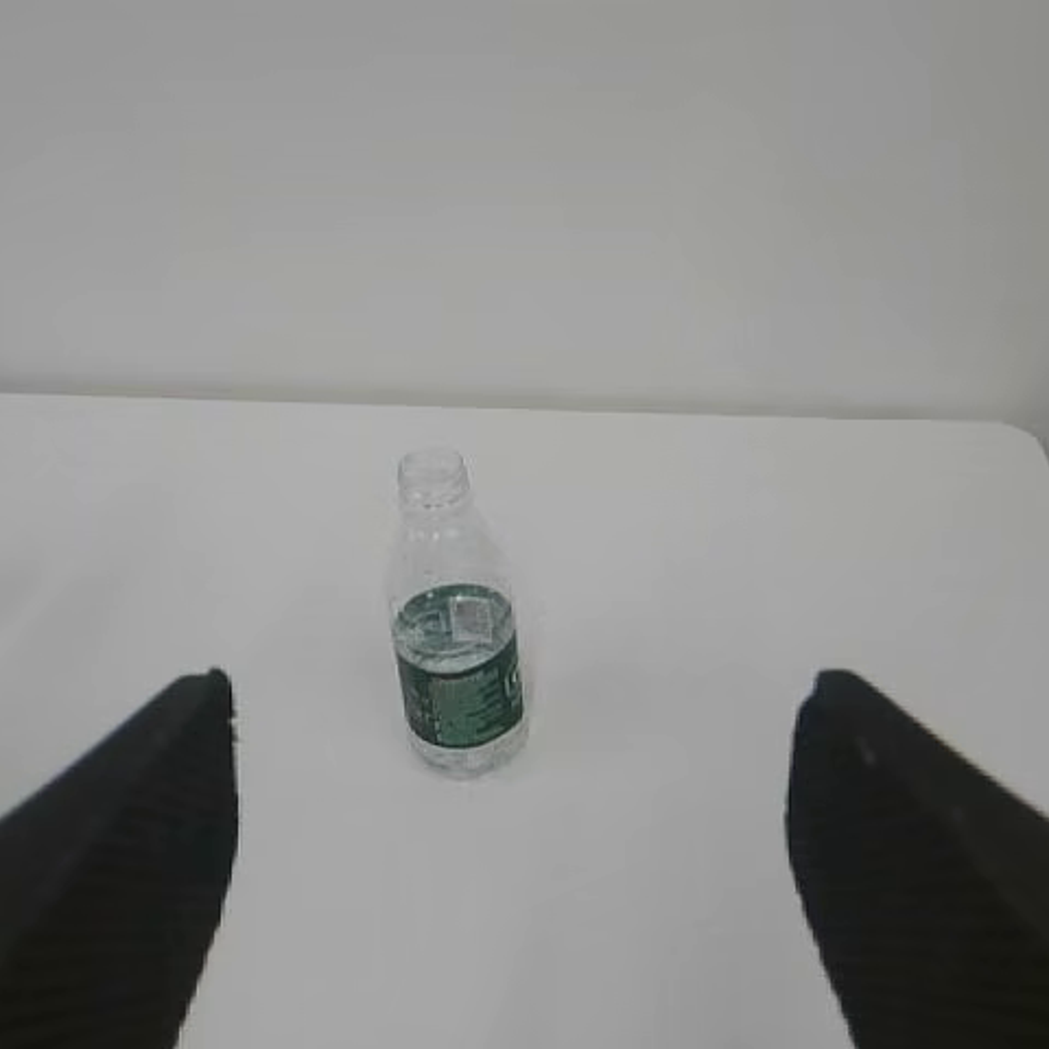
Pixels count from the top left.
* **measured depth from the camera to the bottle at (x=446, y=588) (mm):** 477
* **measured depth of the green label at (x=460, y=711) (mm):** 499
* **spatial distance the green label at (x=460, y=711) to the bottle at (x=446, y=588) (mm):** 63
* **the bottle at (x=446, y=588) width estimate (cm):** 5
